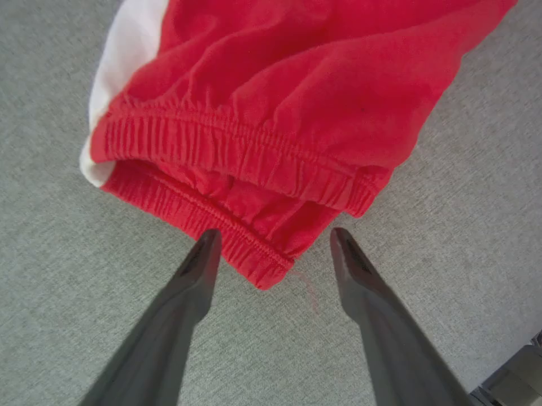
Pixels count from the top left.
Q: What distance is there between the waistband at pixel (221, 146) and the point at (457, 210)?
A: 14 centimeters
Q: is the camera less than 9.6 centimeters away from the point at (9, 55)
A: no
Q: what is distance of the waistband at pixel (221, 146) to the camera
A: 11 centimeters
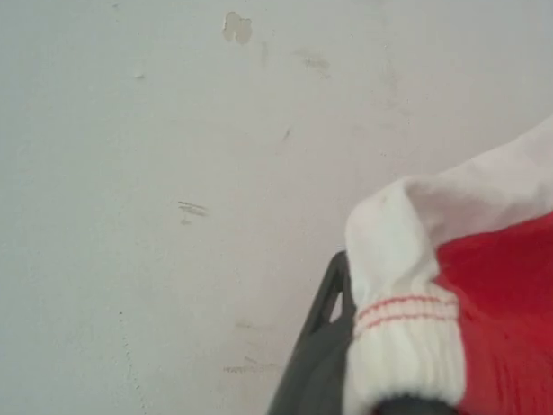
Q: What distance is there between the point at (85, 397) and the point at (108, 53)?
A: 19 centimeters
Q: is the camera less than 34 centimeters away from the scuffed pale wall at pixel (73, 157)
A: yes
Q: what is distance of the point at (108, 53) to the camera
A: 27 centimeters
